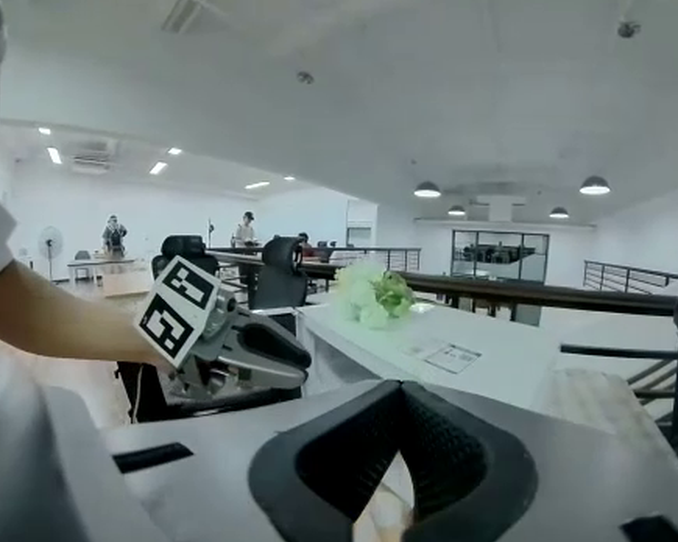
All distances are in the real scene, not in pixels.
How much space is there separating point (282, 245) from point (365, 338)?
2.832ft

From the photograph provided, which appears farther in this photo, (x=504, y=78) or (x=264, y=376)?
(x=504, y=78)

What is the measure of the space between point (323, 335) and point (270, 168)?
158.78 inches

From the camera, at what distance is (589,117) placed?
6.303 feet

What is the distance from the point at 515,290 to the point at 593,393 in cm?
44.6

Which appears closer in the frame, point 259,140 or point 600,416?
point 600,416

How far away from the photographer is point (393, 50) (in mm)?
2340

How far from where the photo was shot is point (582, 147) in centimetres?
259.5

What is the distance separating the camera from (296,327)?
500 mm

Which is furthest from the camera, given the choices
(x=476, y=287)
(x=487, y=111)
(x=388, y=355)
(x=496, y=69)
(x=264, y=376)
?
(x=487, y=111)

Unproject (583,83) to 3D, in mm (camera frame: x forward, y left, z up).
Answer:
(1494, -3022, 2576)

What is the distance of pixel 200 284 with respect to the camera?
25.9 centimetres

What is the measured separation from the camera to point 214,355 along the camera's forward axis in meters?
0.236

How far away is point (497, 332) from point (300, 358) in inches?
12.49

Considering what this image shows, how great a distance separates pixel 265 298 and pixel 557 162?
594.1 centimetres

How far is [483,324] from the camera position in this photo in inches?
14.68

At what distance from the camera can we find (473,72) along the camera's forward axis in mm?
2299

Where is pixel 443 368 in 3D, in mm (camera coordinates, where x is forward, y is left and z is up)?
(248, -119, -118)

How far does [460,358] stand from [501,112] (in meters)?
4.509

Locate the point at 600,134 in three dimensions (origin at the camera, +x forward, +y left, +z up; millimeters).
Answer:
(2075, -4276, 2424)

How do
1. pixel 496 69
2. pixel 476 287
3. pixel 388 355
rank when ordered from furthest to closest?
1. pixel 496 69
2. pixel 476 287
3. pixel 388 355

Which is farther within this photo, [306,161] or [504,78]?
[306,161]

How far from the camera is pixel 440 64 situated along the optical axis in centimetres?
235.9
